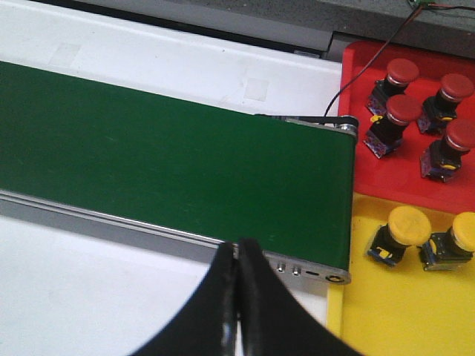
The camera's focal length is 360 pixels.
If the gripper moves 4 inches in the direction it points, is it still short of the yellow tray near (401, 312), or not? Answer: Yes.
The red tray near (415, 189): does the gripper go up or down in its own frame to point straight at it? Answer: In the gripper's own frame, pointing straight at the red tray near (415, 189) requires the gripper to move down.
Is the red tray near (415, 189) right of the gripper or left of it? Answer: Compared with the jaws, the red tray near (415, 189) is off to the right.
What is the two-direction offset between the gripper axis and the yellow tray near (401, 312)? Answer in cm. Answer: The alignment correction needed for the yellow tray near (401, 312) in the gripper frame is 15.8 centimetres right and 18.7 centimetres down.
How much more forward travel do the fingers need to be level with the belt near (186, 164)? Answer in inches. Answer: The along-axis distance from the fingertips to the belt near (186, 164) works out to 9.5 inches.
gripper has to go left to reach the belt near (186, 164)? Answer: Yes.
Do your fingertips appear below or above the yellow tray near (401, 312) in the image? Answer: In the image, the fingertips are above the yellow tray near (401, 312).
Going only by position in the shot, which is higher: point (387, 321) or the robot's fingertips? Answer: In the shot, the robot's fingertips appear higher than point (387, 321).
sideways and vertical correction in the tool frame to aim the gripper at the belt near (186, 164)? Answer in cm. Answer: To center the belt near (186, 164) on the tool axis, the gripper moves 5.3 centimetres left and 5.1 centimetres down.
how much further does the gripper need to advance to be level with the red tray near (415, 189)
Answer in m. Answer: Moving straight along its axis, the tool tip reaches the level of the red tray near (415, 189) after 0.304 metres.
